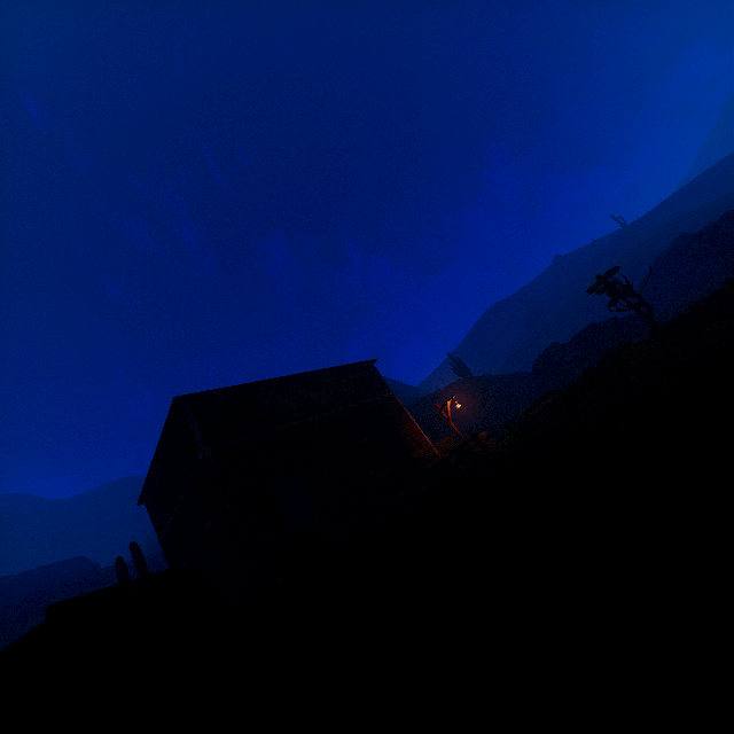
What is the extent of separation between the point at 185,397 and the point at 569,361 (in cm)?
2740

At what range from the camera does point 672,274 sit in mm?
36906

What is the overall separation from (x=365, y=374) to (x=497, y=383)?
2321 cm

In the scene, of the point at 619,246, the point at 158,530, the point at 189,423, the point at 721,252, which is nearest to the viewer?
the point at 189,423

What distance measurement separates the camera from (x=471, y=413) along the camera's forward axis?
33.7 meters

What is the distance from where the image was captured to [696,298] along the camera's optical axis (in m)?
25.8

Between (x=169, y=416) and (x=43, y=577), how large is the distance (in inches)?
1859

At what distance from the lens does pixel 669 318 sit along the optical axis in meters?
24.5

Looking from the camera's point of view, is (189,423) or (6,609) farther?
(6,609)

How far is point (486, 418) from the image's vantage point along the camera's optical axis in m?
32.7

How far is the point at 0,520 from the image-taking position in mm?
74750

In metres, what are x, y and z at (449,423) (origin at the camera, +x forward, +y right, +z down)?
(18.50, 4.13, 2.86)

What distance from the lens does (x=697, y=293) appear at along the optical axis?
88.5ft

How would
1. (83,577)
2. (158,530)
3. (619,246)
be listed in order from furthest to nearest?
(619,246)
(83,577)
(158,530)

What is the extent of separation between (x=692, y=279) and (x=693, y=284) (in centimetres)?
56

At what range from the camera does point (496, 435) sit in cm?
2577

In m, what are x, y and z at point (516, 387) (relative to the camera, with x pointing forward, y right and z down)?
(38.31, 15.62, 2.10)

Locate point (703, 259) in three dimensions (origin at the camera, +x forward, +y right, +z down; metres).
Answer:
(34.53, 31.67, -10.09)

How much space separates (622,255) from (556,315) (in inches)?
510

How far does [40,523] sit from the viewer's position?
7612cm

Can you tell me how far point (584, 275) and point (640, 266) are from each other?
81.9 feet

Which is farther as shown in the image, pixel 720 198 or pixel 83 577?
pixel 720 198

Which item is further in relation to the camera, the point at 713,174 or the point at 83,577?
the point at 713,174
